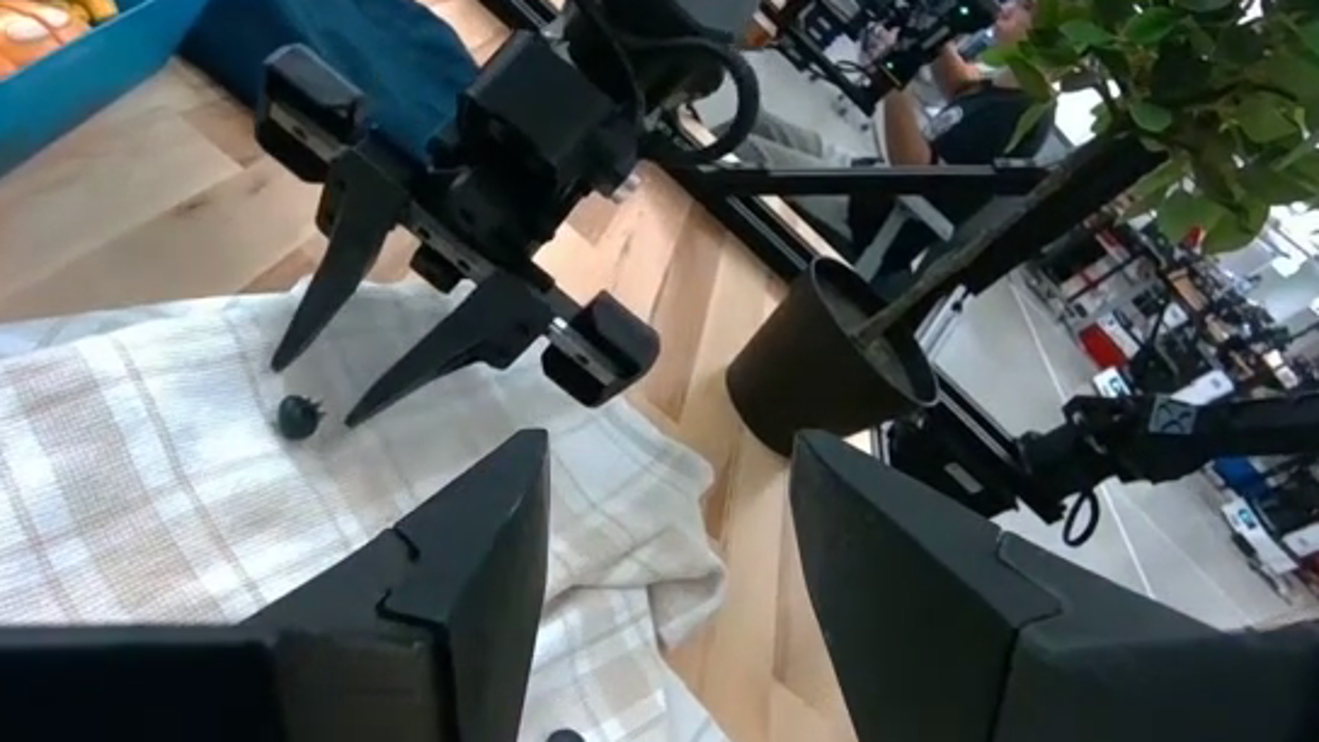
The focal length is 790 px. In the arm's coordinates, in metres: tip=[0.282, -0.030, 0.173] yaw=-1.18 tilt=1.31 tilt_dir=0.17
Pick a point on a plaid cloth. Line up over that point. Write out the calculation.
Plaid cloth: at (71, 486)
Going straight down, the gripper lands: below the picture
Gap right in the picture ≈ -0.072 m
Gap up in the picture ≈ 0.065 m
Picture right, in the arm's axes = (cos(yaw), sin(yaw)) = (cos(-1.18), sin(-1.18)) = (0.381, -0.925)
Picture up, in the arm's axes = (-sin(yaw), cos(yaw)) = (0.925, 0.381)
Move = gap right × picture right + gap up × picture up = -0.072 × (0.381, -0.925) + 0.065 × (0.925, 0.381) = (0.033, 0.091) m
Target = tip + move = (0.282, -0.030) + (0.033, 0.091) = (0.315, 0.061) m
Length of the move = √(0.033² + 0.091²) = 0.097 m
Already lined up (within 0.02 m)? 0.097 ≥ 0.02, so no
